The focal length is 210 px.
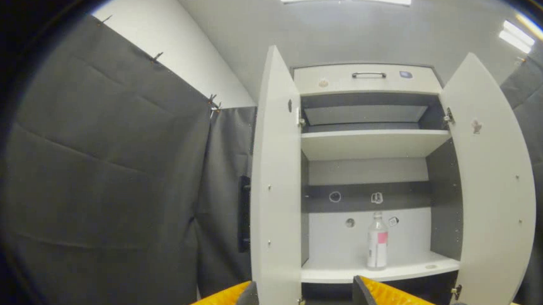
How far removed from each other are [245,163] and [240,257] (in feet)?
1.887

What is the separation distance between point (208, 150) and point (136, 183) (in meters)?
0.542

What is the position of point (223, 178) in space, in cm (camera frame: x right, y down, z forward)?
(-27.4, 16.2, 110.6)

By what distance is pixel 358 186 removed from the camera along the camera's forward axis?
72.1cm

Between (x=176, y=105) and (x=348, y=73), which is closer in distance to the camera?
(x=348, y=73)

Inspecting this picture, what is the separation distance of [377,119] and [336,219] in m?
0.496

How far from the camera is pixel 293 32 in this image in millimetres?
1828

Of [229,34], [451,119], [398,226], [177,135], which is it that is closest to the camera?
[451,119]

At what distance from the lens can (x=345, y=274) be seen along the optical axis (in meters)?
0.474

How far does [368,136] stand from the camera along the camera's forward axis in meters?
0.554

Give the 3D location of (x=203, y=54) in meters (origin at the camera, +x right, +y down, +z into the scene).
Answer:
(-0.792, -1.268, 1.925)

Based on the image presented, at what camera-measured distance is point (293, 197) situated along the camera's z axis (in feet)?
1.502

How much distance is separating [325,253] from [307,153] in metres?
0.454

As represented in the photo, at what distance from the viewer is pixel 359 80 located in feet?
1.950

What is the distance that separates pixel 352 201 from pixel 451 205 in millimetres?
382

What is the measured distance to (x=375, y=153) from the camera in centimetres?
68.5

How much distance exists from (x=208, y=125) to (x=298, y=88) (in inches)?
34.09

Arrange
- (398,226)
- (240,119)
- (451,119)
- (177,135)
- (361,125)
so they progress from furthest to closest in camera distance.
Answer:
(240,119)
(177,135)
(361,125)
(398,226)
(451,119)

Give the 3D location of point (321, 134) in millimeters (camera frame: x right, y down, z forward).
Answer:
(149, -65, 592)

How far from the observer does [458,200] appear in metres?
0.386

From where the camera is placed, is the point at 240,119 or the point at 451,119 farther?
the point at 240,119

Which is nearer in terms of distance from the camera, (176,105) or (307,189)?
(307,189)

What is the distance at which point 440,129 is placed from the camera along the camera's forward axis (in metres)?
0.510
